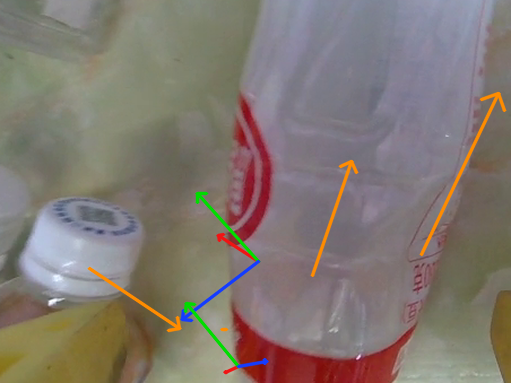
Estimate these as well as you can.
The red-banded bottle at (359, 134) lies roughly 4.1 centimeters from the fingertips.
